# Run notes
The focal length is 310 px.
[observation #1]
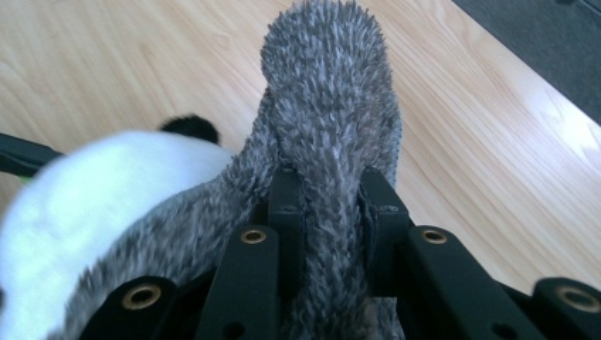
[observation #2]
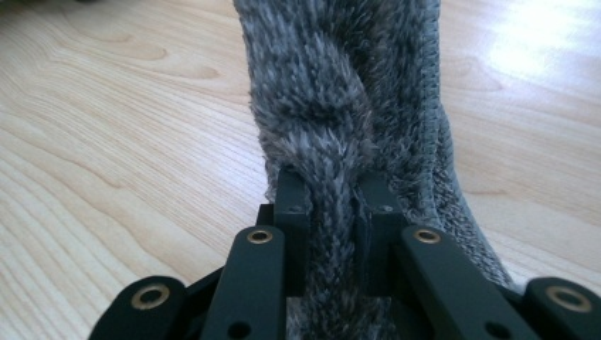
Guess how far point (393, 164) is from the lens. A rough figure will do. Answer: 0.11 meters
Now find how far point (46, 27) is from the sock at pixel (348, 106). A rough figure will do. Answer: 0.31 meters
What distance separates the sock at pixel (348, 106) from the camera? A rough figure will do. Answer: 0.08 meters
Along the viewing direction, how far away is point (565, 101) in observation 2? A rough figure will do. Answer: 0.16 meters
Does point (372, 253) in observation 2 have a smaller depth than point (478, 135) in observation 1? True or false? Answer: true
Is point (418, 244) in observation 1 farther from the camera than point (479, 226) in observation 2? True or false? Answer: false
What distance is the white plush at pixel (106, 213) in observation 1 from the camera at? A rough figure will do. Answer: 0.12 meters
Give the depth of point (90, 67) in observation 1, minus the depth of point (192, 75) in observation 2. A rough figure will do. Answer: 0.05 meters
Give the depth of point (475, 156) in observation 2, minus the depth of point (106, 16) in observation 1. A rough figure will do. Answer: -0.12 meters
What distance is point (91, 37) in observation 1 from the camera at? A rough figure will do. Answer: 0.27 meters
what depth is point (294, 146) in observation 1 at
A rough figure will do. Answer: 0.10 meters
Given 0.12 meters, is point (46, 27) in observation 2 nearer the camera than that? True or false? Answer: false
